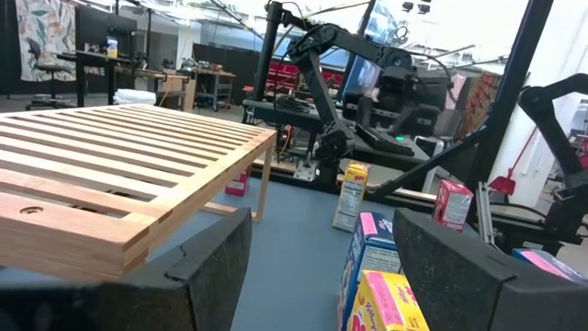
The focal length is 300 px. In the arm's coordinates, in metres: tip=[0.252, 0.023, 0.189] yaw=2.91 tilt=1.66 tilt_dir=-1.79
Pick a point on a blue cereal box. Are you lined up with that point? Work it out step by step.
Blue cereal box: pixel (536, 256)
Spot straight below the gripper: (306, 300)
Gap right in the picture ≈ 0.260 m
Gap up in the picture ≈ 0.176 m
Picture right, in the arm's axes = (cos(yaw), sin(yaw)) = (cos(2.91), sin(2.91)) = (-0.973, 0.230)
Picture up, in the arm's axes = (-sin(yaw), cos(yaw)) = (-0.230, -0.973)
Move = gap right × picture right + gap up × picture up = 0.260 × (-0.973, 0.230) + 0.176 × (-0.230, -0.973) = (-0.293, -0.111) m
Target = tip + move = (0.252, 0.023) + (-0.293, -0.111) = (-0.041, -0.088) m
Length of the move = √((-0.293)² + (-0.111)²) = 0.313 m
Lined up (within 0.02 m)? 0.313 ≥ 0.02, so no
